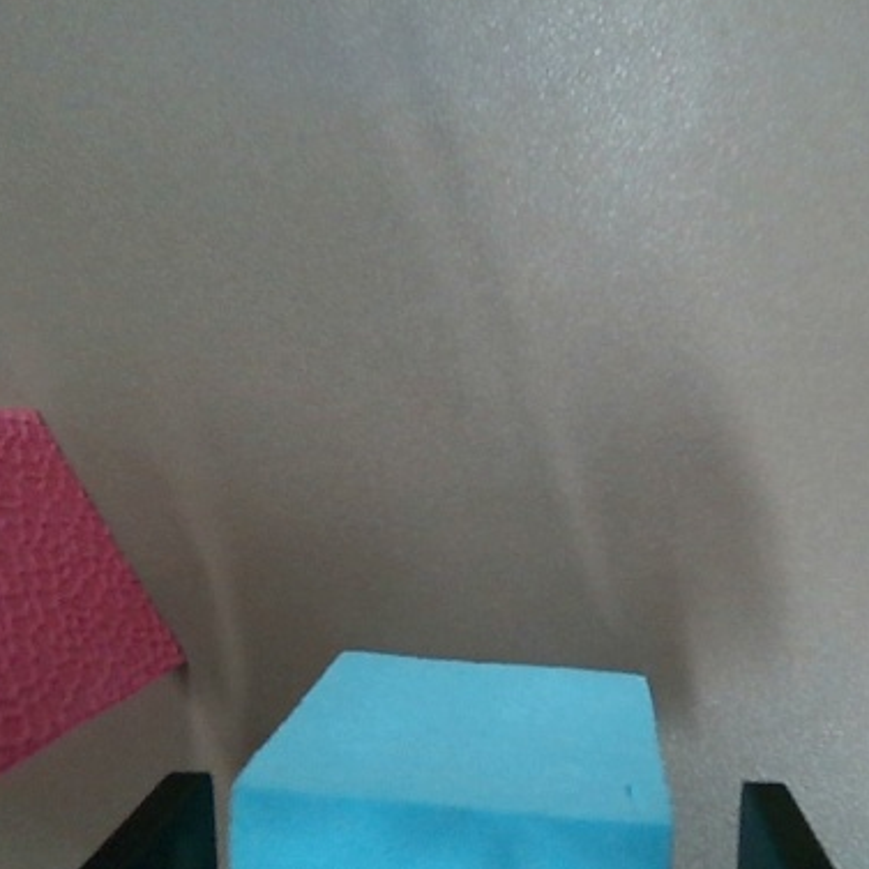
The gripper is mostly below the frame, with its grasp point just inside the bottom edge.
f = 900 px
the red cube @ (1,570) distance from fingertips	9.3 cm
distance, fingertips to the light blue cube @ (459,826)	4.6 cm
